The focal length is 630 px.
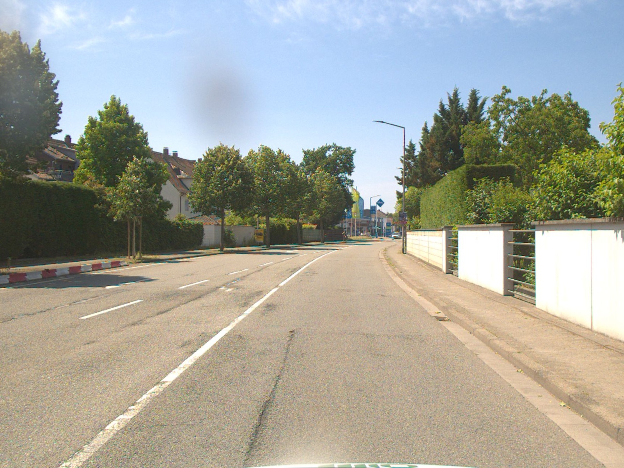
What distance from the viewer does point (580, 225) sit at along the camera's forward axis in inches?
384

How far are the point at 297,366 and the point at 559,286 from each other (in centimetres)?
575

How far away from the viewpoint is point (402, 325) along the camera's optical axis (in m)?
10.3

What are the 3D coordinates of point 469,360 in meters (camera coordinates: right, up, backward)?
(1.91, -1.46, -7.59)

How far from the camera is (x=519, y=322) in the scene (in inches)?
405

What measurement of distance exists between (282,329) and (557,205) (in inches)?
210

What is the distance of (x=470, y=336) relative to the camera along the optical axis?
938cm

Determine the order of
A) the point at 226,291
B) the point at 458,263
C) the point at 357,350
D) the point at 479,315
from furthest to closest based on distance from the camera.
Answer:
the point at 458,263 > the point at 226,291 > the point at 479,315 > the point at 357,350

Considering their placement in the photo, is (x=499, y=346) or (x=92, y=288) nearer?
(x=499, y=346)

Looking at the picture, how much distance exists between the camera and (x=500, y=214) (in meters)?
15.6

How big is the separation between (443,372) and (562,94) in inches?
2070

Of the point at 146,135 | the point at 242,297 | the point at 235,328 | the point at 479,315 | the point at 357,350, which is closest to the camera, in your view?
the point at 357,350

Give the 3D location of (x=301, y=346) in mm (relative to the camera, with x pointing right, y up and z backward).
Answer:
(-143, -1448, -8515)

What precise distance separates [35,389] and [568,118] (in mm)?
49767

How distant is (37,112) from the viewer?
2045 centimetres

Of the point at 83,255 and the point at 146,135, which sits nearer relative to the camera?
the point at 83,255

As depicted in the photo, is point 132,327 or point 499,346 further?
point 132,327

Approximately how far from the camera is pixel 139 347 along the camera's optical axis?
27.6 ft

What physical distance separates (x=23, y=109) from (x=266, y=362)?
18.4 m

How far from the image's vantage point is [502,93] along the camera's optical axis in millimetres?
50888

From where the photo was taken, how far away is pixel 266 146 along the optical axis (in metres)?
56.5

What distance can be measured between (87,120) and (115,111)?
1.83m

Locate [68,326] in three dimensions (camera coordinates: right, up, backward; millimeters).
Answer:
(-3945, -1422, -10352)
